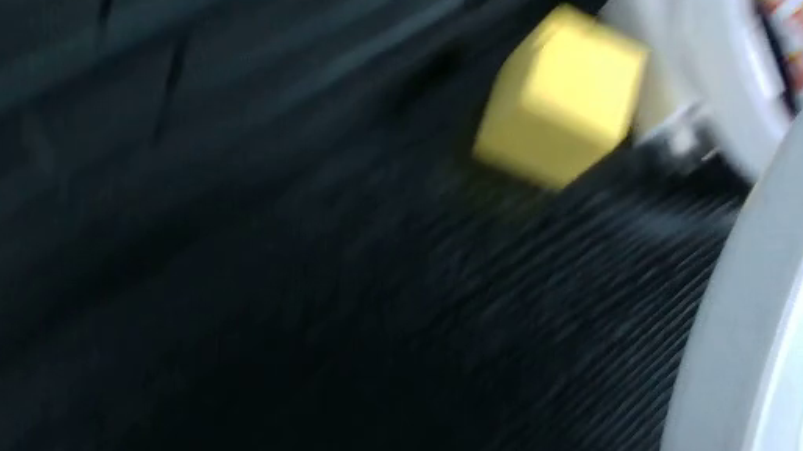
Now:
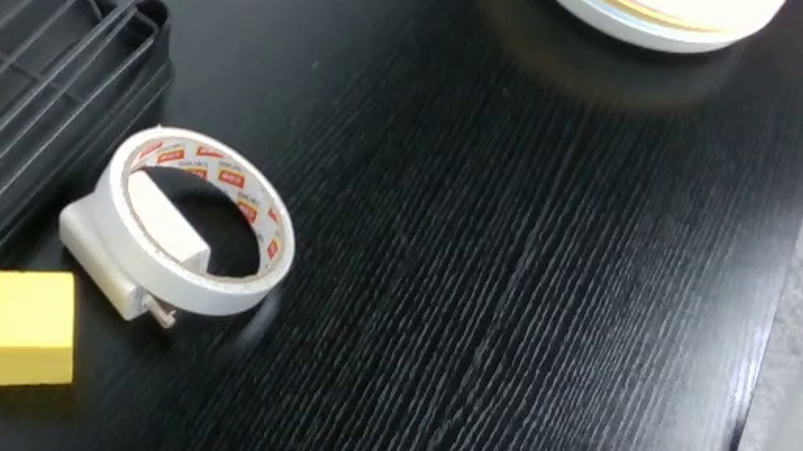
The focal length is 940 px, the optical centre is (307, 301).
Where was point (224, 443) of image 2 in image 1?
hidden
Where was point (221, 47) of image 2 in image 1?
out of view
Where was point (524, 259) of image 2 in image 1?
out of view
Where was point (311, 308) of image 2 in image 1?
out of view
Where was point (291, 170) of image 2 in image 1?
out of view
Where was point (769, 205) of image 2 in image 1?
out of view
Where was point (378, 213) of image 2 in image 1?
out of view
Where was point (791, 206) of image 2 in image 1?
out of view
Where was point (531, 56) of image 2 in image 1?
out of view
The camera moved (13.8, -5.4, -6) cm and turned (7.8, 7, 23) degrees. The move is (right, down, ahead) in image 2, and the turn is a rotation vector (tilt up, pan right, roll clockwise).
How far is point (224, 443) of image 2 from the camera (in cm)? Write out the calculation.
Same point in image 1: hidden, so can't triangulate
Depth ≈ 41.2 cm
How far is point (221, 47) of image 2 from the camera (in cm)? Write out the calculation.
Same point in image 1: out of view, so can't triangulate
Depth ≈ 53.8 cm
